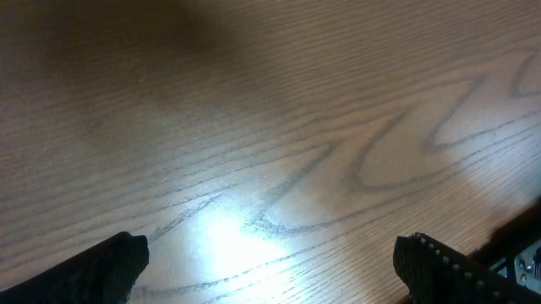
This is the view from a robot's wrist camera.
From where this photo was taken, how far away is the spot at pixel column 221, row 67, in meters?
0.205 meters

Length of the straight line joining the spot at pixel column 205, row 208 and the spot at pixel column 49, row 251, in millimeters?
105 millimeters

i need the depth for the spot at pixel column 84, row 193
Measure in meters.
0.184 meters

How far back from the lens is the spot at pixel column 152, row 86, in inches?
7.5 inches

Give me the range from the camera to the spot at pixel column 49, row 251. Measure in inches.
7.2 inches

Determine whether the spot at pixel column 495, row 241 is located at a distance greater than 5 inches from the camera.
Yes

